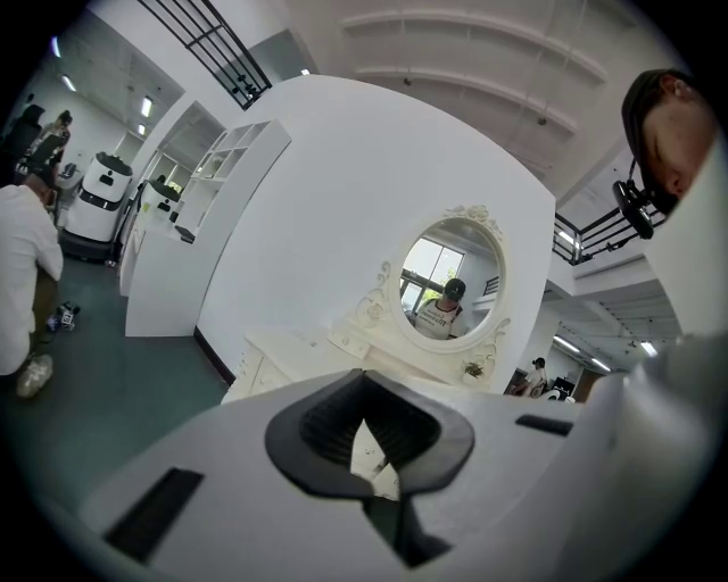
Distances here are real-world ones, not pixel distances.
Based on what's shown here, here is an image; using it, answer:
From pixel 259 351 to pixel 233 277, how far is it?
2.962 feet

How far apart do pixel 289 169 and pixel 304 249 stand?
2.283ft

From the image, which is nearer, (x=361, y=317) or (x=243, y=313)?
(x=361, y=317)

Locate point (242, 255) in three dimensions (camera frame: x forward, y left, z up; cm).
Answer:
(101.6, 82.1, 22.4)

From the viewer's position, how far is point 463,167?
29.38 inches

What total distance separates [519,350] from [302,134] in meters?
2.036

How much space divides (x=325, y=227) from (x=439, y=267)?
1.988ft

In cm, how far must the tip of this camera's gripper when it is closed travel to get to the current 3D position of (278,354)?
39.3

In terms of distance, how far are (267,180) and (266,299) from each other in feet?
3.032

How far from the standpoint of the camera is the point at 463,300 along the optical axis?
0.694m

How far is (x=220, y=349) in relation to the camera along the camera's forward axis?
968 mm

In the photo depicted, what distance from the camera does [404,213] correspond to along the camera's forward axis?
2.551ft

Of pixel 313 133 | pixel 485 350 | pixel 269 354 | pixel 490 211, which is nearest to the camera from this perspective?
pixel 269 354

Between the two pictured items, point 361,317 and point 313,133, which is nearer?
point 361,317

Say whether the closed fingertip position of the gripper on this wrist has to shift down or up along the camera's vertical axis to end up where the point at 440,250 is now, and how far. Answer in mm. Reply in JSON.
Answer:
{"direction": "up", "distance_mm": 227}

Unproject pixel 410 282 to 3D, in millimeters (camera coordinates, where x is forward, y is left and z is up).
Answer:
(751, -208, 25)

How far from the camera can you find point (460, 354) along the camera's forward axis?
63.2cm

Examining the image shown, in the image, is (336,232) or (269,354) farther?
(336,232)

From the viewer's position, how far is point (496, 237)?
0.656m

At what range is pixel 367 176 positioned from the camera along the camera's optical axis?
85.9cm

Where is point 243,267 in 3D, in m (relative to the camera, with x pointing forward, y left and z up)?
(0.996, 0.791, 0.135)

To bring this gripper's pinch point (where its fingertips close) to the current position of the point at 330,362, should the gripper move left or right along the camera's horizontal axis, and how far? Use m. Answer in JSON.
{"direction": "left", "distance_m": 0.113}

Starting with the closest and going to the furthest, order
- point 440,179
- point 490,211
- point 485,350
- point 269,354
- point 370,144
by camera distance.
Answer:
point 269,354 < point 485,350 < point 490,211 < point 440,179 < point 370,144

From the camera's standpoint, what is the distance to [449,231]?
0.744m

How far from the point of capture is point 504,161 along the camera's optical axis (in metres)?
0.712

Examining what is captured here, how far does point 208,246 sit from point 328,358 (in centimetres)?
121.5

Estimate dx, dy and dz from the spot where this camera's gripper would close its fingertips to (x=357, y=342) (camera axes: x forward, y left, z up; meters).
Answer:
(0.518, 0.030, -0.153)
